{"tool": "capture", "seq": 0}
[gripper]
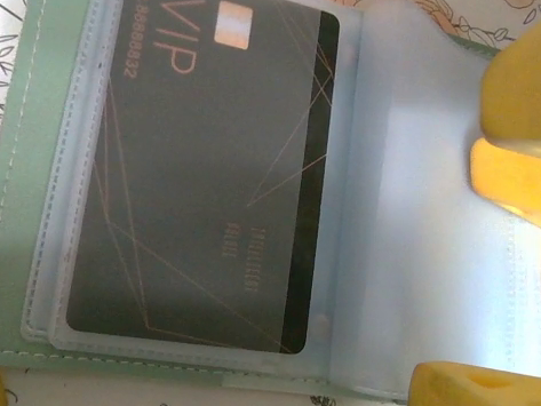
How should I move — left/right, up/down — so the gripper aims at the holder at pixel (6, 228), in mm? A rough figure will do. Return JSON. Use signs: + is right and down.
{"right_mm": -46, "down_mm": -29}
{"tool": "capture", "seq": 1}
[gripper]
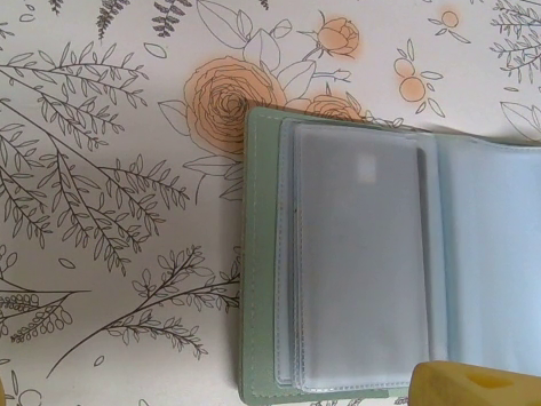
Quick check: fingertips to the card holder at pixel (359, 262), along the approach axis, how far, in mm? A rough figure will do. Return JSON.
{"value_mm": 70}
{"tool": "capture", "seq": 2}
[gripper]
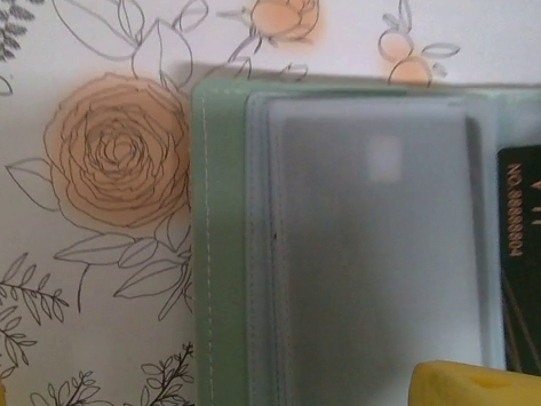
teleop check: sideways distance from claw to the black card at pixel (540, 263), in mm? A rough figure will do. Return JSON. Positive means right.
{"right_mm": 86}
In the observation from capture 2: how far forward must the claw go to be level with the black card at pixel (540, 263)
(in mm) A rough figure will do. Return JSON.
{"value_mm": 32}
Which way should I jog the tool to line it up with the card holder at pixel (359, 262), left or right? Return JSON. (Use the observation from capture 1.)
{"value": "right"}
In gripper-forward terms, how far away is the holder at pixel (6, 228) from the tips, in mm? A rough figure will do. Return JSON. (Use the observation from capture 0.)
{"value_mm": 14}
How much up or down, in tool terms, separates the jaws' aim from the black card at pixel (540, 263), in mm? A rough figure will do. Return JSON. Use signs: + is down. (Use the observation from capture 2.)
{"down_mm": -9}
